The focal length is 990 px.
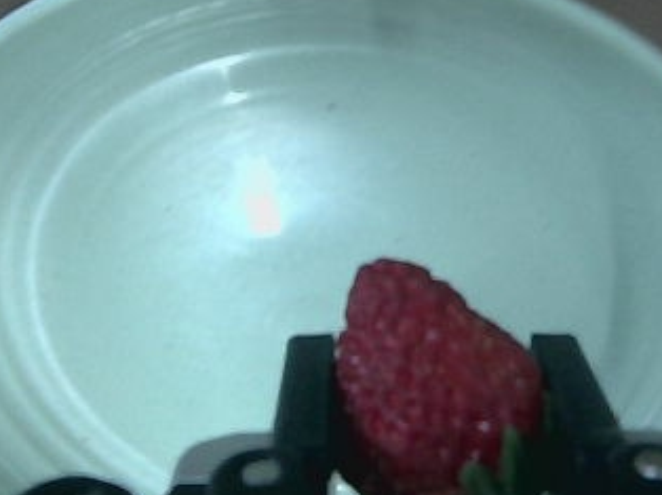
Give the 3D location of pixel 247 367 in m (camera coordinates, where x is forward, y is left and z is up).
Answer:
(0.235, 0.019, -0.028)

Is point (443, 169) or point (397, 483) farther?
point (443, 169)

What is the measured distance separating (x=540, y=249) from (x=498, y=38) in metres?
0.054

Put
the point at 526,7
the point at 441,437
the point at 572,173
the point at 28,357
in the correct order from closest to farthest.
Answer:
the point at 441,437 < the point at 526,7 < the point at 572,173 < the point at 28,357

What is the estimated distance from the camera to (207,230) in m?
0.213

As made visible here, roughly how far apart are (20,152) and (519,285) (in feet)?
0.355

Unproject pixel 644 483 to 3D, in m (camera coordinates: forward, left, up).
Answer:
(0.110, -0.034, -0.026)

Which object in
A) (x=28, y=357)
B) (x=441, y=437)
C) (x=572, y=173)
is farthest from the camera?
(x=28, y=357)

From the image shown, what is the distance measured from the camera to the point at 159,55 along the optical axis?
0.183 metres

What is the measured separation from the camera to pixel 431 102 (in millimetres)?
190

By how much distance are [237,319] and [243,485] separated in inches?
4.58

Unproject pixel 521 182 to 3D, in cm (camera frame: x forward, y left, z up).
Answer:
(20.1, -3.9, 1.3)

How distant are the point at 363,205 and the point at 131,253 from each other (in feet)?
0.170

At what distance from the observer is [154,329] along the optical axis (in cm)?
22.9

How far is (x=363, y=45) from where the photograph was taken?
182 millimetres

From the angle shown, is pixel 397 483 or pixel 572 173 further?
pixel 572 173

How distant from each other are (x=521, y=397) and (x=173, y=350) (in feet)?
0.381

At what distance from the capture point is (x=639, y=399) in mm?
228

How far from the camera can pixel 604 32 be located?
0.163m

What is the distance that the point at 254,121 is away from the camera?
0.643 ft

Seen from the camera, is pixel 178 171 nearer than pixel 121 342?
Yes

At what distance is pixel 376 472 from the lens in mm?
135

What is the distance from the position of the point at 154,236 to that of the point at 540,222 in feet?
0.270
